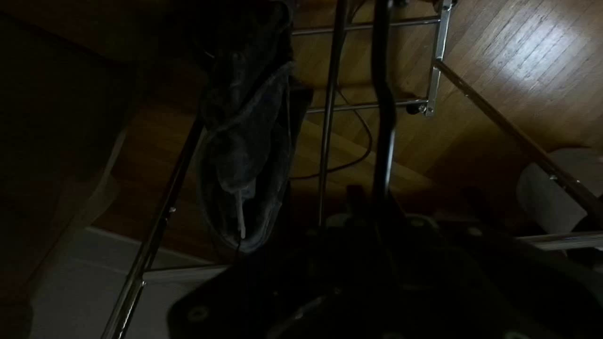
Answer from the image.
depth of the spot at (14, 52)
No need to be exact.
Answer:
approx. 0.66 metres
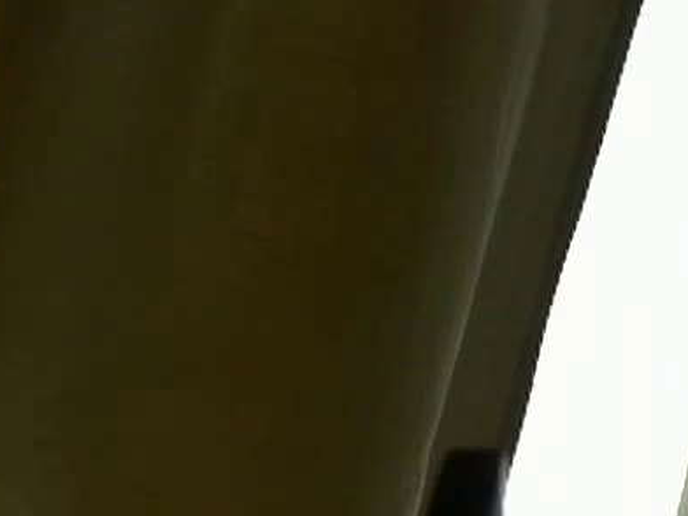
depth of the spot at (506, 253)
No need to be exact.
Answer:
approx. 1.08 metres
